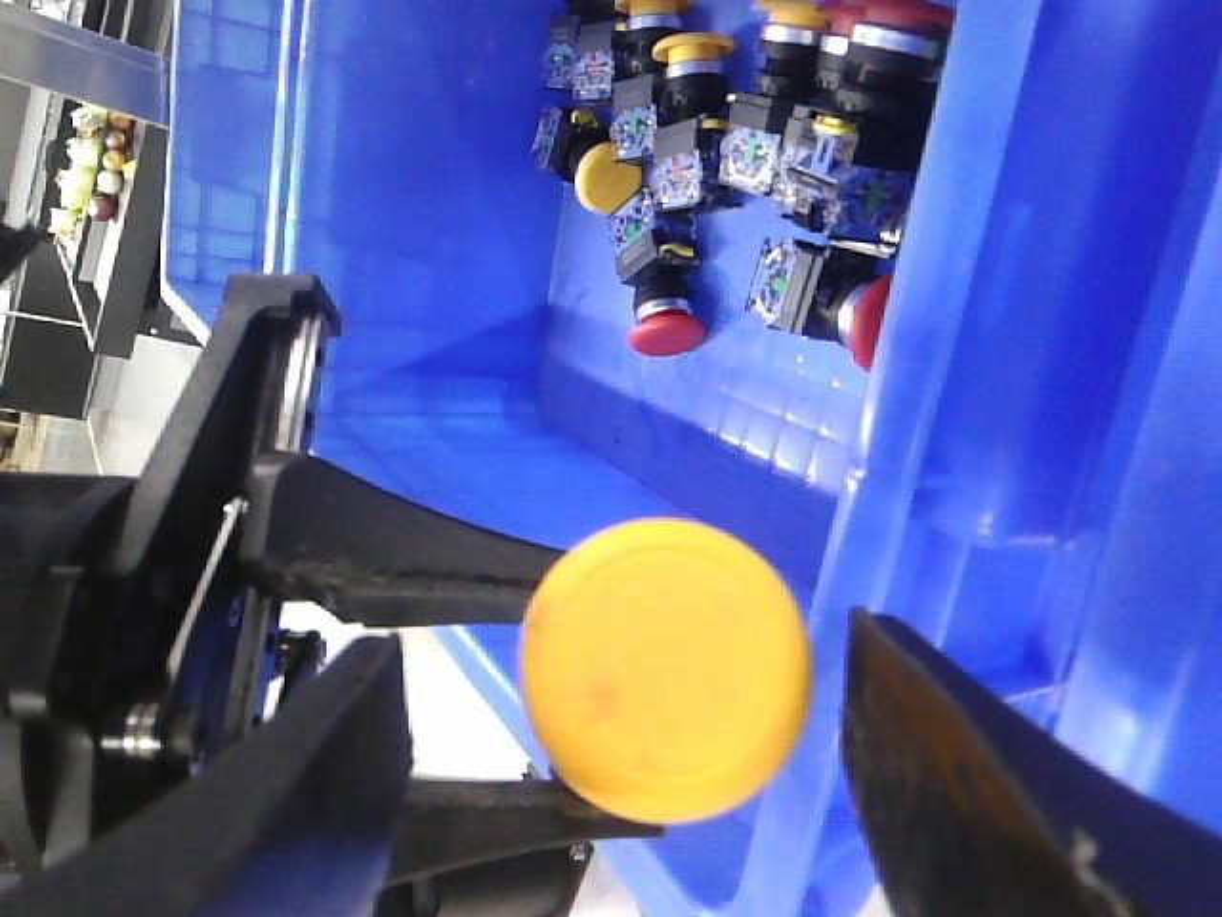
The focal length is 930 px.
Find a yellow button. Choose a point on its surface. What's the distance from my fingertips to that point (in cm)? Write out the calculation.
Where the fingertips would meet: at (623, 692), depth: about 11.7 cm
Yellow button: at (663, 635), depth: about 11.7 cm
Forward = object depth - fingertip depth = 11.7 - 11.7 = 0.0 cm
Right of the fingertips: about 0.5 cm
Down from the fingertips: about -0.7 cm
Straight-line distance = sqrt(forward^2 + right^2 + down^2) = sqrt(0.0^2 + 0.5^2 + (-0.7)^2) = 0.9 cm
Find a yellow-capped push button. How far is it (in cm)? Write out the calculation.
Location: (604, 180)
Opposite edges: (582, 158), (626, 201)
Size in the image = sqrt((626 - 582)^2 + (201 - 158)^2) = 62 px
Physical size: about 3.0 cm
Distance = focal length * physical size / size in the image = 930 * 3.0 / 62 = 45.0 cm
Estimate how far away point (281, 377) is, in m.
0.181
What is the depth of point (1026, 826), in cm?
7.1
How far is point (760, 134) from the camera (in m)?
0.373
